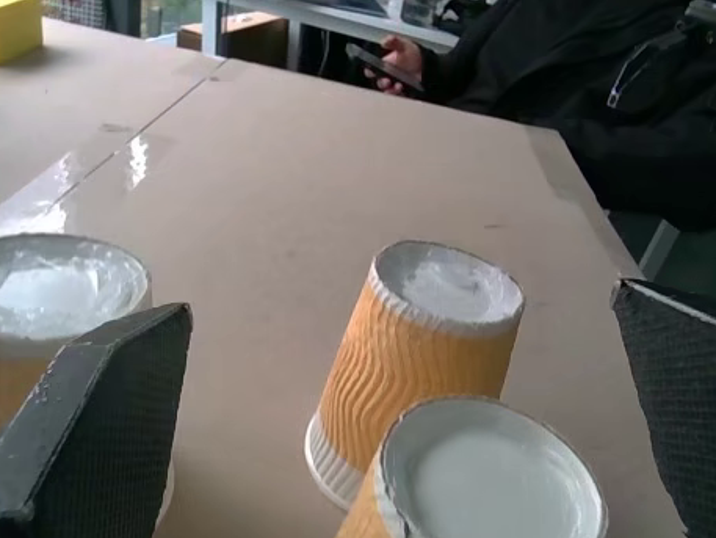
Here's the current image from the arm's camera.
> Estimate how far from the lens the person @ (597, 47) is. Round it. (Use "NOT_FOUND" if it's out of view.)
34 in
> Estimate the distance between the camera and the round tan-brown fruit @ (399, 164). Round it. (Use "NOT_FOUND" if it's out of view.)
NOT_FOUND
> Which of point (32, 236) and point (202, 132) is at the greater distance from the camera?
Point (202, 132)
